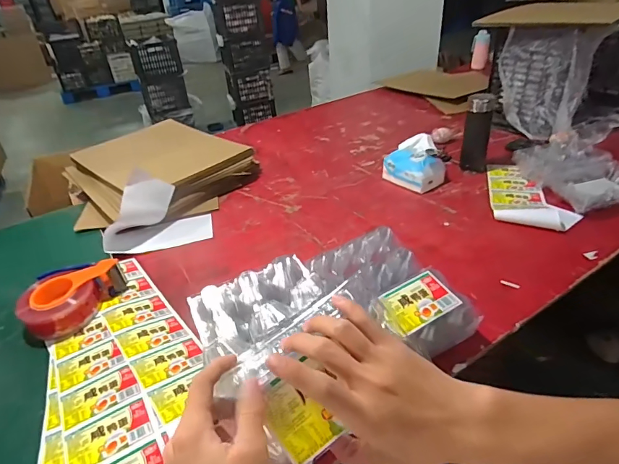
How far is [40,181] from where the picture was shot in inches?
61.58

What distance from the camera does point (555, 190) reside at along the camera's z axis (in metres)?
0.974

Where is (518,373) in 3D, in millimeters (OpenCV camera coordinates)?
(894, 608, 1782)

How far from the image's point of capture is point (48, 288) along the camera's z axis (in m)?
0.725

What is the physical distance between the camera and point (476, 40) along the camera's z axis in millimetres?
2237

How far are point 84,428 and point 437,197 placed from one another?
861 millimetres

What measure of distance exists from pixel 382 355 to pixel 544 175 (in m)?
0.930

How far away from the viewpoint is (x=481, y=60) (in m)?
2.241

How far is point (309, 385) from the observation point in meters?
0.268

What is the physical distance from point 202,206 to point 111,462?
667mm

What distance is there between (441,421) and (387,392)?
0.153ft

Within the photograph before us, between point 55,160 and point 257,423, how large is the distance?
1715 mm

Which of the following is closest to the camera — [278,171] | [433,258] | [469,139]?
[433,258]

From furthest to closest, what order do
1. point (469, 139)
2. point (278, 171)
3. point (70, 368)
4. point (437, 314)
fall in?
point (278, 171), point (469, 139), point (70, 368), point (437, 314)

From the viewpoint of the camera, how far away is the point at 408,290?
1.988ft

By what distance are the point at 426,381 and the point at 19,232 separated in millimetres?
1122

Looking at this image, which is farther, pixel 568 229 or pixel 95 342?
pixel 568 229

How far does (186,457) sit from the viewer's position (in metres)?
0.269

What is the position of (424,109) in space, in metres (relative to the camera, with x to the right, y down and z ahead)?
(0.455, -0.488, 1.665)

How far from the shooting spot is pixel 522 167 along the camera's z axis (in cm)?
109.2

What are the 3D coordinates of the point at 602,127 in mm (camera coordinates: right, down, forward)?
(938, -334, 1355)

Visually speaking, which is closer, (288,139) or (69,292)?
(69,292)

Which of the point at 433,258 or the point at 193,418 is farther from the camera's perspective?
the point at 433,258
